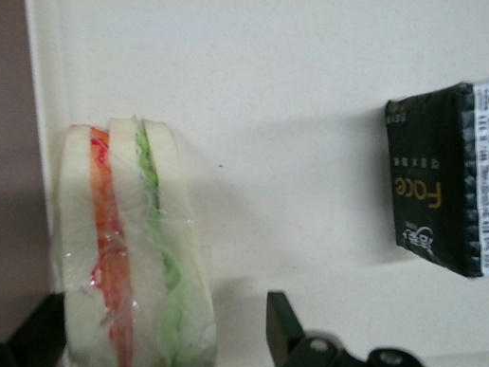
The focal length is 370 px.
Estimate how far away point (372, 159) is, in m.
0.188
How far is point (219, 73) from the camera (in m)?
0.182
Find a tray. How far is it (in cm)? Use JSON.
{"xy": [289, 61], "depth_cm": 18.3}
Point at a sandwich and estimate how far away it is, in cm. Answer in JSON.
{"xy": [133, 260], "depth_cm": 13.0}
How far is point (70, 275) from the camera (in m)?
0.126
